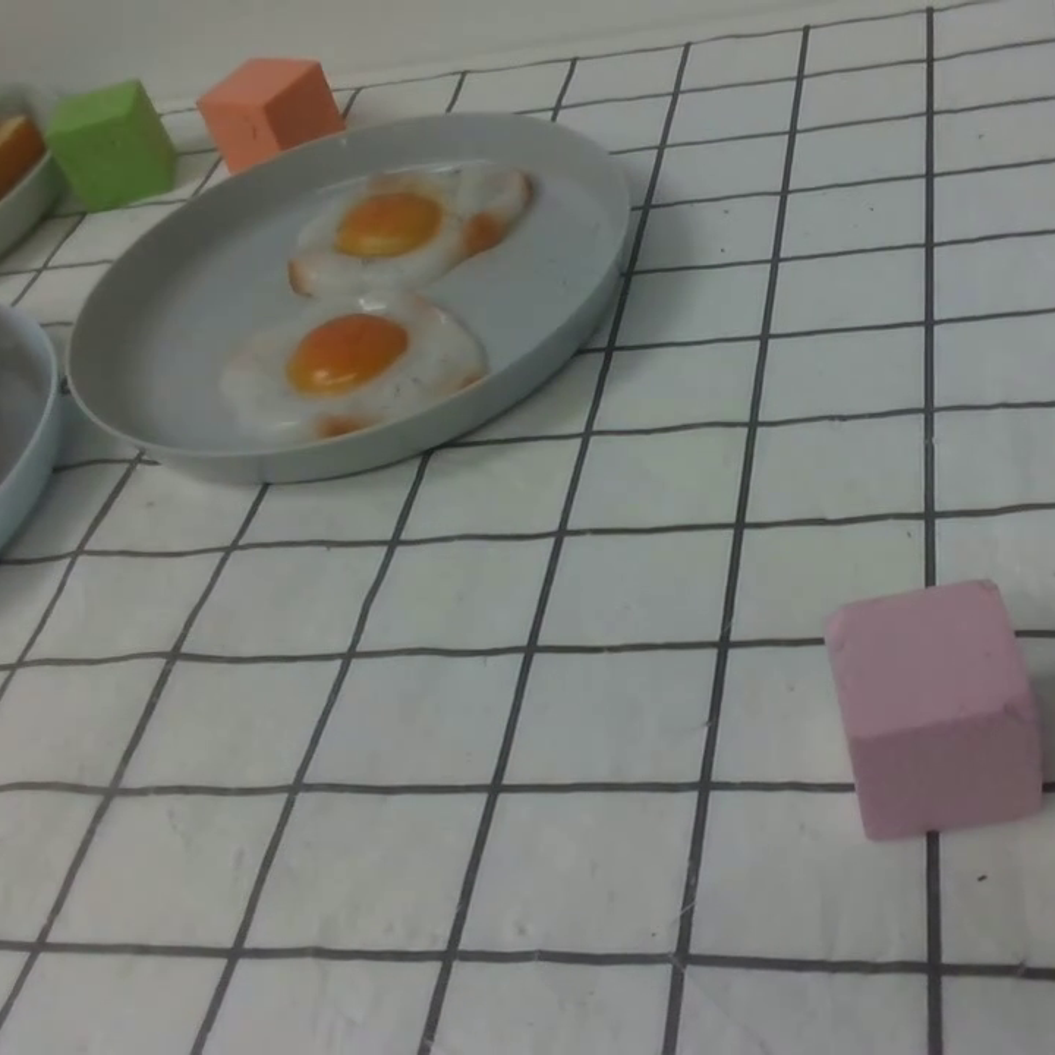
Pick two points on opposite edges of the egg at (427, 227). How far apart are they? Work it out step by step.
Real size ~ 8.2 cm
Edge pixels: (296, 244), (520, 216)
Apparent size = sqrt((520 - 296)**2 + (244 - 216)**2) = 226 px
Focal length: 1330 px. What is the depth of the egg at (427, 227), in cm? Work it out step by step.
Distance from the camera = focal length * real size / apparent size = 1330 * 8.2 / 226 = 48.3 cm
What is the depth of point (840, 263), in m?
0.41
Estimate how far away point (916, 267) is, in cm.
39.9
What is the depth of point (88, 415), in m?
0.40
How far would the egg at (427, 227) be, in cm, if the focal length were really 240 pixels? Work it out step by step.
Distance from the camera = focal length * real size / apparent size = 240 * 8.2 / 226 = 8.7 cm
